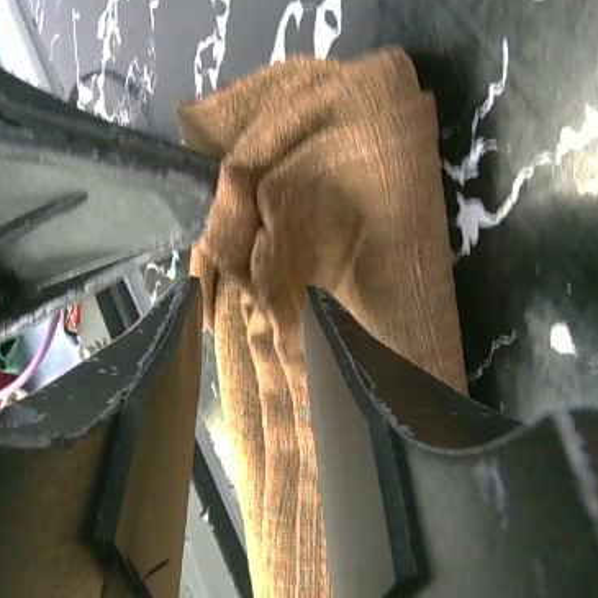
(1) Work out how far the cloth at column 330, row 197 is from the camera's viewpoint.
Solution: about 0.15 meters
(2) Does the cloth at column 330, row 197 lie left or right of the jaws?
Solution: right
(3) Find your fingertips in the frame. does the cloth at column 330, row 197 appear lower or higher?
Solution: higher
